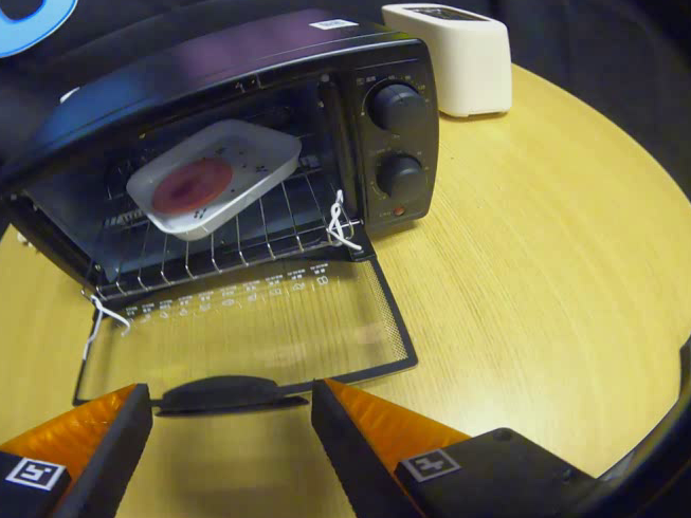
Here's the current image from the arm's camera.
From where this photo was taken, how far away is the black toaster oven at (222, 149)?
31.2 centimeters
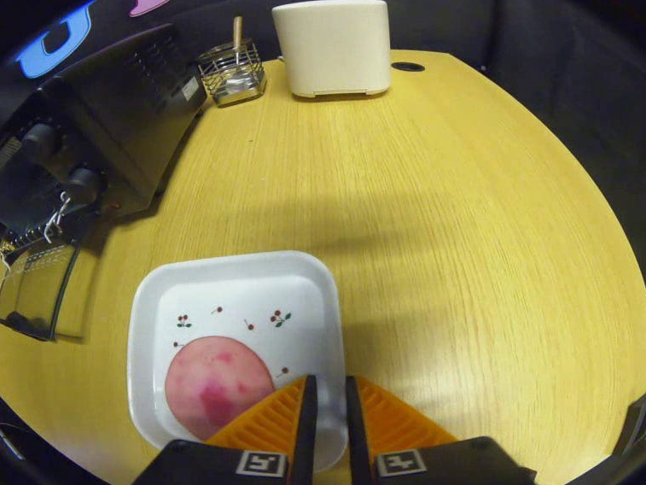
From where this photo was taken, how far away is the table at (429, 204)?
21.2 centimeters
